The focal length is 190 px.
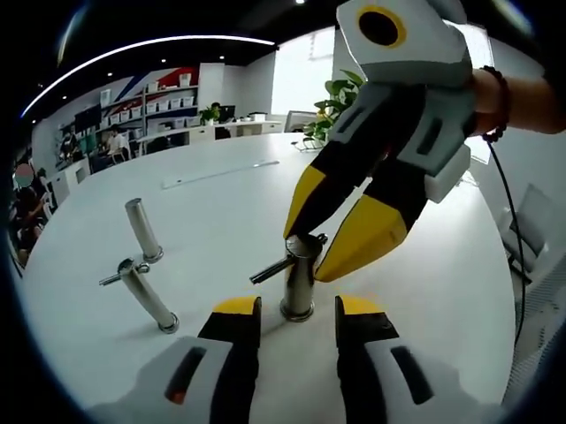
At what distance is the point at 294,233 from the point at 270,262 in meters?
0.075

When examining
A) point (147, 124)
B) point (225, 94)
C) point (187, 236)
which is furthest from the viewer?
point (225, 94)

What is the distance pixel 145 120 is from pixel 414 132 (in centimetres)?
544.6

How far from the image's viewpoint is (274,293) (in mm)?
141

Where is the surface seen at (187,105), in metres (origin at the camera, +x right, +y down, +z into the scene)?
(-2.822, -2.894, 3.741)

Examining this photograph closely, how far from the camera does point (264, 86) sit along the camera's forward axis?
3.876 meters

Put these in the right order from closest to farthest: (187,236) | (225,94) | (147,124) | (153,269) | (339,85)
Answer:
(153,269), (187,236), (339,85), (147,124), (225,94)

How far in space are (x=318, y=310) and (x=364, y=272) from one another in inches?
2.48

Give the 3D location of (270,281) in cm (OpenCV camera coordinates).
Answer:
(-2.0, 5.7, 15.2)

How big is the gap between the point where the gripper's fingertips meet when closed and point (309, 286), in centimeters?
2.0

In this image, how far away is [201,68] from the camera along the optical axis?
139.00 inches

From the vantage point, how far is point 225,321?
74 mm

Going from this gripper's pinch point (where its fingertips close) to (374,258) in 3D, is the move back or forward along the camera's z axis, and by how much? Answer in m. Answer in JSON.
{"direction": "back", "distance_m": 0.037}

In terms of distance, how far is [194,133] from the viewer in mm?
2295

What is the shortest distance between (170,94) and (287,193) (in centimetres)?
540.9

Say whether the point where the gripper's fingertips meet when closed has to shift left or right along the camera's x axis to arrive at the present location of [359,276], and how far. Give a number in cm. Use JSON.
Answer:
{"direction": "right", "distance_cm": 5.7}

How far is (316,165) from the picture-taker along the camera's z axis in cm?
11.0

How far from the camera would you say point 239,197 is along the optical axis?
28.8 centimetres

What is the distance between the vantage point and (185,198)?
10.93 inches

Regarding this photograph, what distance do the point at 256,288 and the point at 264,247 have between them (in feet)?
0.172

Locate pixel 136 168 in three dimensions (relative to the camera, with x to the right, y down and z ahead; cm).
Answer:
(-54.5, -16.2, 46.5)

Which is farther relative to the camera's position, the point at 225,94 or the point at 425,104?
the point at 225,94

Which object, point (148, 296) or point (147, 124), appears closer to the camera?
point (148, 296)

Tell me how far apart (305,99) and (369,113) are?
12.065 ft

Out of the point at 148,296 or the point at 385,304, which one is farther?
the point at 385,304

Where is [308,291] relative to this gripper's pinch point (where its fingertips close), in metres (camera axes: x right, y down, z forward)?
(0.005, -0.012, -0.008)

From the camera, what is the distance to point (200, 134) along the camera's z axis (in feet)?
7.740
